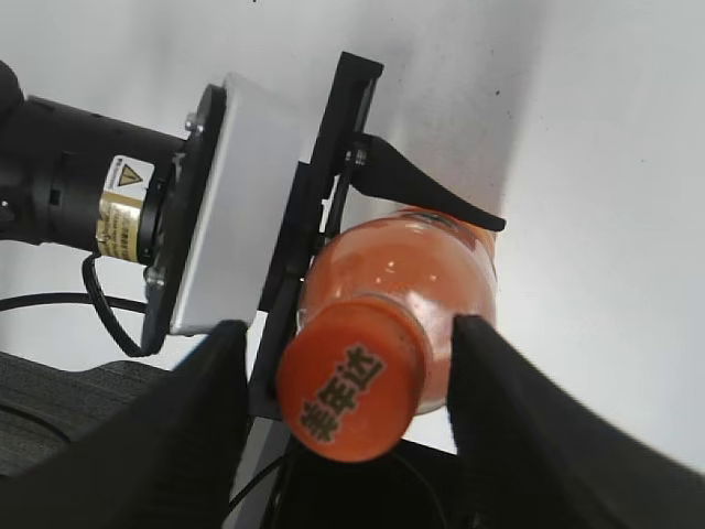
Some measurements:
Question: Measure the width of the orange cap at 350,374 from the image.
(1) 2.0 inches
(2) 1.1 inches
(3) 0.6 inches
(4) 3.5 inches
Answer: (2)

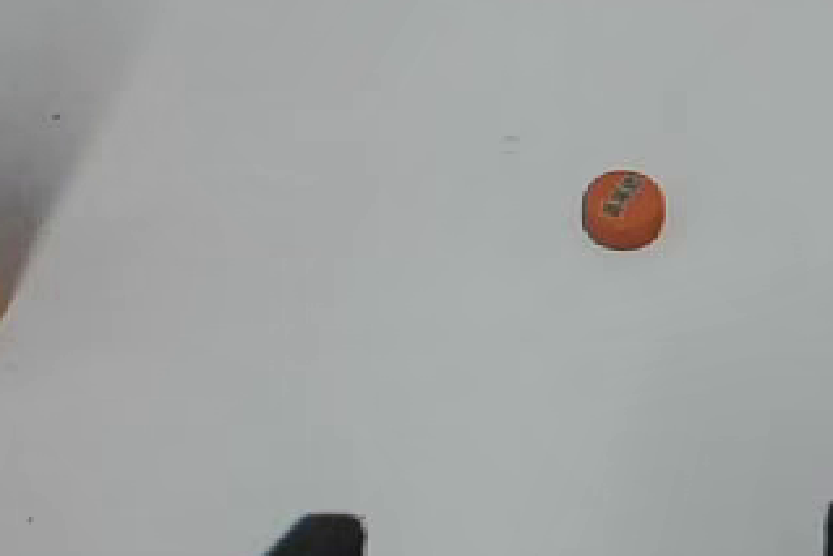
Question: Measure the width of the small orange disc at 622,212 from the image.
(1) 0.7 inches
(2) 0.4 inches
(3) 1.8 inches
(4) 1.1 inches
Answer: (4)

